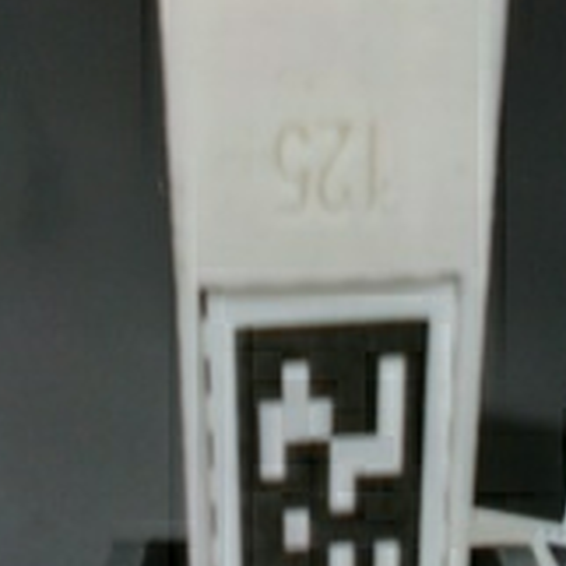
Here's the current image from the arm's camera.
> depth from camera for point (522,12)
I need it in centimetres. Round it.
Maybe 15 cm.
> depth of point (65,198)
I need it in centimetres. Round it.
About 14 cm from the camera.
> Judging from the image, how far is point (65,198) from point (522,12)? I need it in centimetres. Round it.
It's about 12 cm.
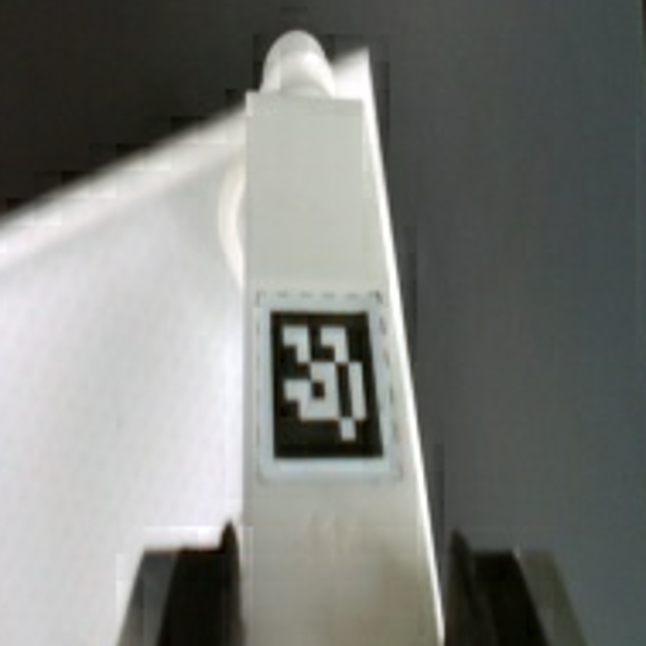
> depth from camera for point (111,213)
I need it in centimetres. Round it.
Maybe 20 cm.
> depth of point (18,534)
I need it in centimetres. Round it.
About 21 cm from the camera.
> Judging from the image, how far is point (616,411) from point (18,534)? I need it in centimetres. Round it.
It's about 29 cm.
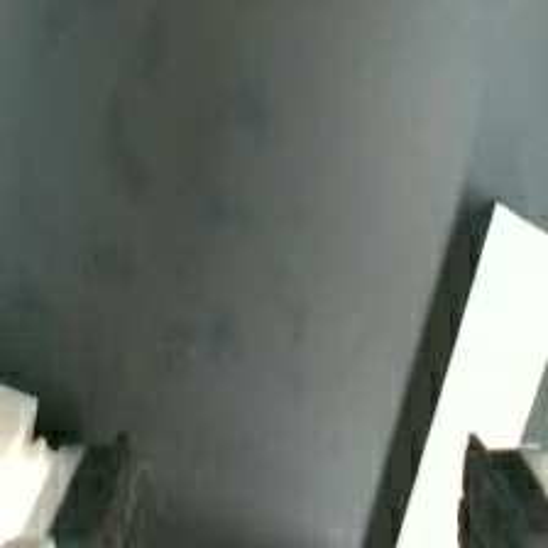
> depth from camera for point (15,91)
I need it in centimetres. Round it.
Maybe 15 cm.
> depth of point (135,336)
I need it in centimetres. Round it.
About 18 cm from the camera.
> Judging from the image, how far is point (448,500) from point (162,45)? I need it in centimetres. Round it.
It's about 19 cm.
